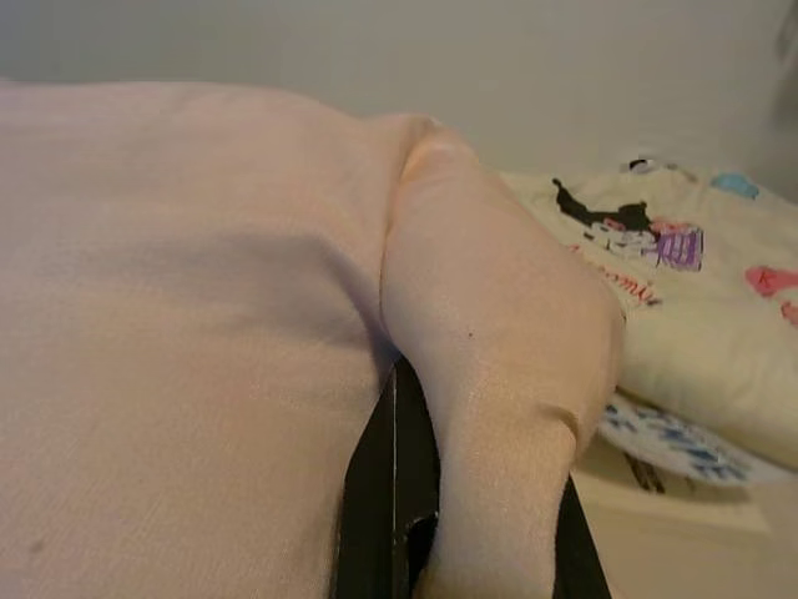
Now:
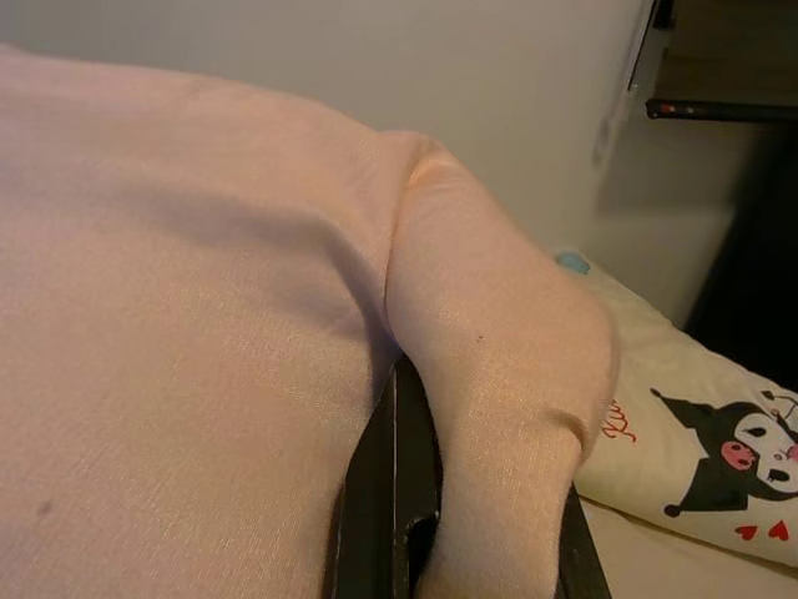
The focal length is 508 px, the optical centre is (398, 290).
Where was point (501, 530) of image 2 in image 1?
on the gripper
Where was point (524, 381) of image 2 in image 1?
moved
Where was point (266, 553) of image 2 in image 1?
moved
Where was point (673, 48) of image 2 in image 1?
out of view
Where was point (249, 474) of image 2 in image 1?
moved
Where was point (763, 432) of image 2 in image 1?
out of view
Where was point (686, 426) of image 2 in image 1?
out of view
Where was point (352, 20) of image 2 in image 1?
out of view
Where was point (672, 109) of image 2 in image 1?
out of view
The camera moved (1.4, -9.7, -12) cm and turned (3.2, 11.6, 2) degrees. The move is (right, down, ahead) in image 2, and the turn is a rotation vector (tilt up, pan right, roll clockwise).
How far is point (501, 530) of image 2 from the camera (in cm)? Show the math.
Same point in image 1: it moves with the camera, so can't triangulate
Depth by eye ≈ 5.8 cm
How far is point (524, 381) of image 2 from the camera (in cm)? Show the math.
Same point in image 1: it moved, so can't triangulate
Depth by eye ≈ 7.2 cm
